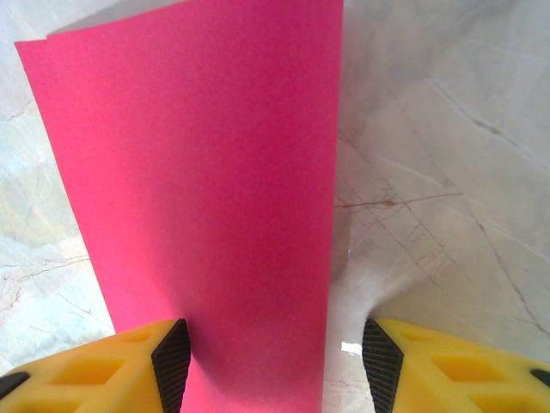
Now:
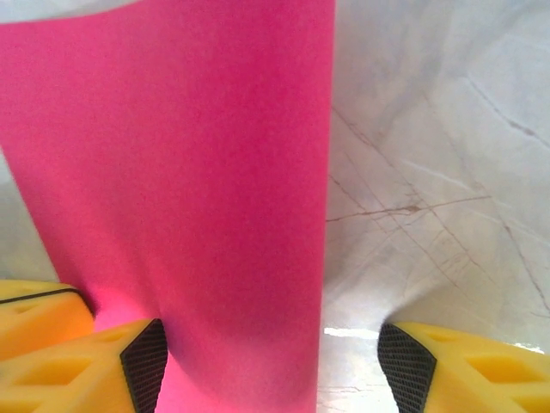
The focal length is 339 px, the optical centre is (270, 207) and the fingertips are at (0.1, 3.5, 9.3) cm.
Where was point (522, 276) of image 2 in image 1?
[500, 277]
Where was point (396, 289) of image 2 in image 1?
[378, 283]
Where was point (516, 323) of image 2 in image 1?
[499, 327]
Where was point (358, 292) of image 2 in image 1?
[343, 284]
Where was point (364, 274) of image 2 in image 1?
[347, 266]
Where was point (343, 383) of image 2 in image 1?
[332, 376]
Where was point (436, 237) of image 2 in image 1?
[412, 231]
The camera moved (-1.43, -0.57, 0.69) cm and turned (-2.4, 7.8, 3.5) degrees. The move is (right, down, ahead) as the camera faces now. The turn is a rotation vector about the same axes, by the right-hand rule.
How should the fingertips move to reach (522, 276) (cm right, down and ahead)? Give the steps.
In image 1: (500, 277)
Lens distortion: small
Corrected for the turn = (500, 277) rotated by (2.4, -7.8, -3.5) degrees = (440, 246)
Shift in x = 440 - 522 = -82 px
Pixels from centre = 440 - 270 = 170 px
Depth = (focal length * move right - pixels from centre * move ahead) / shift = (339 * (-1.43) - 170 * 0.69) / (-82) = (-484.77 - 117.3) / (-82) = -602.07 / (-82) = 7.3 cm
Right of the camera = (x - centre x) * depth / focal length = (522 - 270) * 7.3 / 339 = 5.4 cm
Down from the camera = (y - centre y) * depth / focal length = (276 - 207) * 7.3 / 339 = 1.5 cm
From the fingertips = (right, down, depth) - fingertips = (5.4, 1.5, 7.3) - (0.1, 3.5, 9.3) = (5.3, -2.0, -2.0) cm
Would the fingertips close on that exact spot? no
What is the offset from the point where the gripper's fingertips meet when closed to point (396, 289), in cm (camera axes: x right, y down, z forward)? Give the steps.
In image 1: (378, 283)
Lens distortion: small
Corrected for the turn = (378, 283) rotated by (2.4, -7.8, -3.5) degrees = (332, 261)
Shift in x = 332 - 396 = -64 px
Pixels from centre = 332 - 270 = 62 px
Depth = (focal length * move right - pixels from centre * move ahead) / shift = (339 * (-1.43) - 62 * 0.69) / (-64) = (-484.77 - 42.78) / (-64) = -527.55 / (-64) = 8.2 cm
Right of the camera = (x - centre x) * depth / focal length = (396 - 270) * 8.2 / 339 = 3.0 cm
Down from the camera = (y - centre y) * depth / focal length = (289 - 207) * 8.2 / 339 = 2.0 cm
From the fingertips = (right, down, depth) - fingertips = (3.0, 2.0, 8.2) - (0.1, 3.5, 9.3) = (2.9, -1.5, -1.1) cm
Would the fingertips close on that exact spot? maybe
